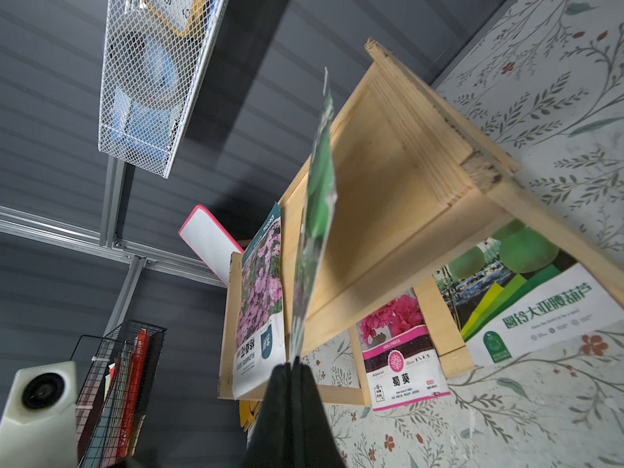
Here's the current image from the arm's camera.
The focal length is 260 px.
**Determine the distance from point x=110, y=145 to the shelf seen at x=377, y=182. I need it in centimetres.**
My estimate is 44.4 centimeters.

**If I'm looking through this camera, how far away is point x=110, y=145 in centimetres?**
Depth: 40.3 centimeters.

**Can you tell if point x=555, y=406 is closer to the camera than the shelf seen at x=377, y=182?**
No

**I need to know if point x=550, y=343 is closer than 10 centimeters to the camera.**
No

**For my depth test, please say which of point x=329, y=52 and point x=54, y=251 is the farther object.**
It's point x=54, y=251.

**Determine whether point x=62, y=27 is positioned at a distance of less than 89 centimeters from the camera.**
Yes

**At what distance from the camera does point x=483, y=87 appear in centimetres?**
It's about 39.3 centimeters away.

